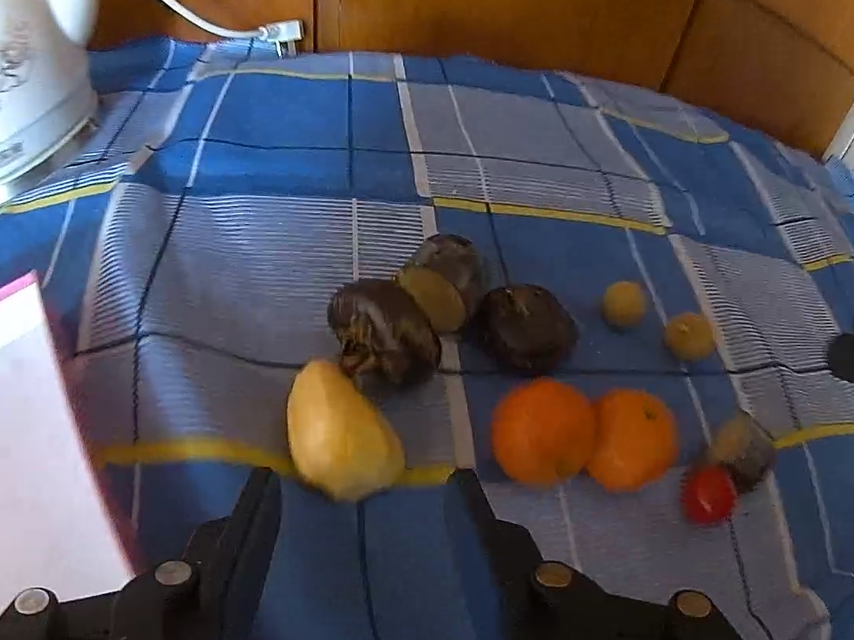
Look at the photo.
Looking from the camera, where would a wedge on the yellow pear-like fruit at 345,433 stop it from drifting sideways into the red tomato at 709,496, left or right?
Right
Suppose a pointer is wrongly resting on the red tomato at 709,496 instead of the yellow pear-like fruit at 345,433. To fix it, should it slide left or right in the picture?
Left
